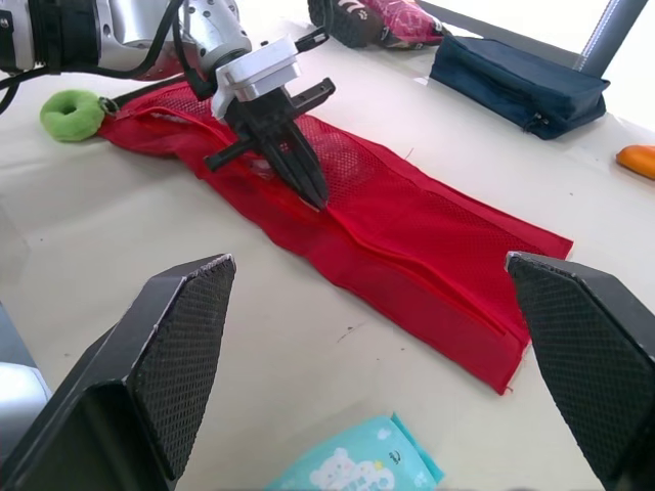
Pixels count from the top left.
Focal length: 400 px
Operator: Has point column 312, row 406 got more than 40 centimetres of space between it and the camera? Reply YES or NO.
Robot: NO.
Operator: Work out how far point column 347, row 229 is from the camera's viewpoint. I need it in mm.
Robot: The depth is 329 millimetres.
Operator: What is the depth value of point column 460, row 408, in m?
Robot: It's 0.235 metres away.
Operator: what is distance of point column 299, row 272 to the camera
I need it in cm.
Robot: I'd say 30.1 centimetres.
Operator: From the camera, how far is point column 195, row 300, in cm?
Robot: 7.7 centimetres.
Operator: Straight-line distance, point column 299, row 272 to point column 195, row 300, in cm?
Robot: Around 22.4 centimetres.
